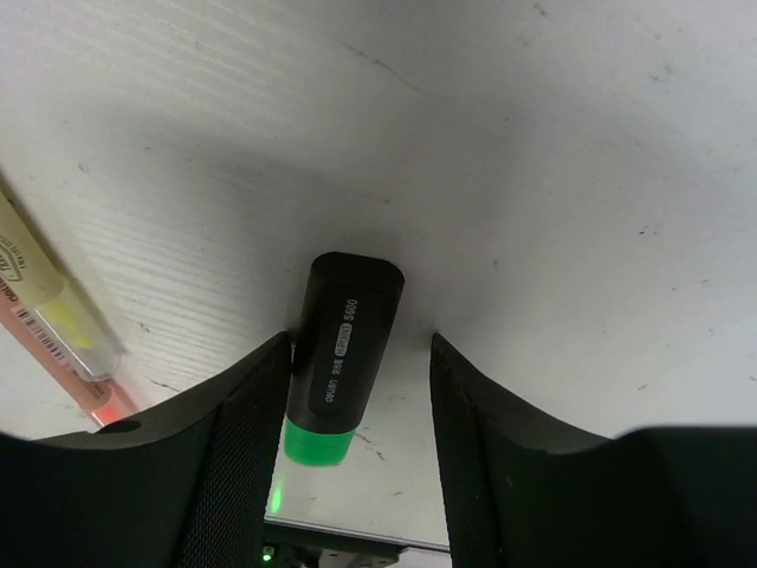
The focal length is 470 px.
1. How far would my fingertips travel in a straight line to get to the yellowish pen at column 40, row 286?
90 millimeters
